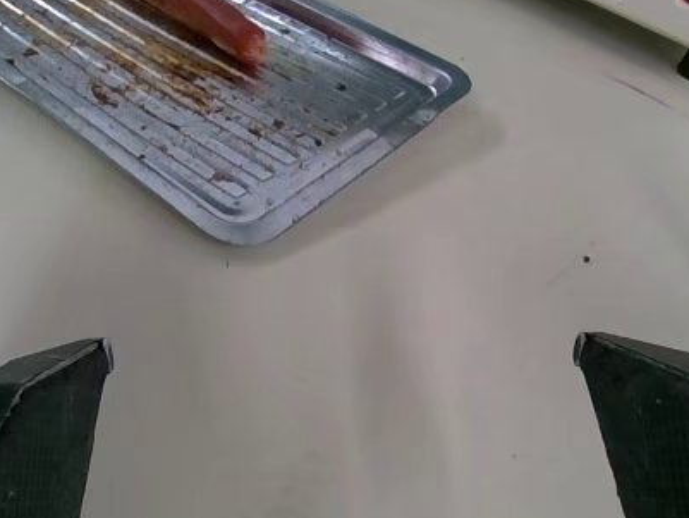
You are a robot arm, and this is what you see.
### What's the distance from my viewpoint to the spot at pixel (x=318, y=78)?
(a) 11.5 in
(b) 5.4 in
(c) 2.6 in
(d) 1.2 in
(a) 11.5 in

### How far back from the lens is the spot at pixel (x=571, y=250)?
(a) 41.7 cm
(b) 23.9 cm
(b) 23.9 cm

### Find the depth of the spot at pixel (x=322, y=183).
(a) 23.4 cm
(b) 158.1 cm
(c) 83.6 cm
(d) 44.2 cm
(a) 23.4 cm

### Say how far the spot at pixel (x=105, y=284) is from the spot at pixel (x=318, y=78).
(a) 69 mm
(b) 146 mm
(b) 146 mm

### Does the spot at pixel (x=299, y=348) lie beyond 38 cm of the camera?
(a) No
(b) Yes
(a) No

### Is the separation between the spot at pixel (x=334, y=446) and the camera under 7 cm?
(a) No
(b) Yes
(a) No

